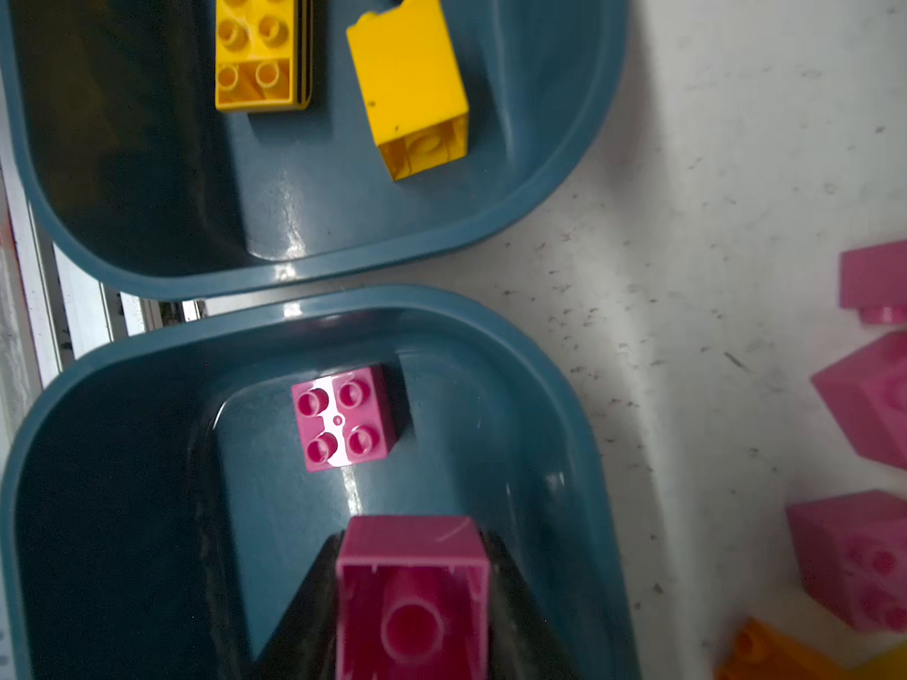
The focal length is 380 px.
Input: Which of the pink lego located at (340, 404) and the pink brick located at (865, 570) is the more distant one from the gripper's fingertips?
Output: pink brick
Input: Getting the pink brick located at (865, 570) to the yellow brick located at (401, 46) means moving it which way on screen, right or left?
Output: left
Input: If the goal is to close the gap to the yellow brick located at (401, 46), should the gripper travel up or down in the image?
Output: up
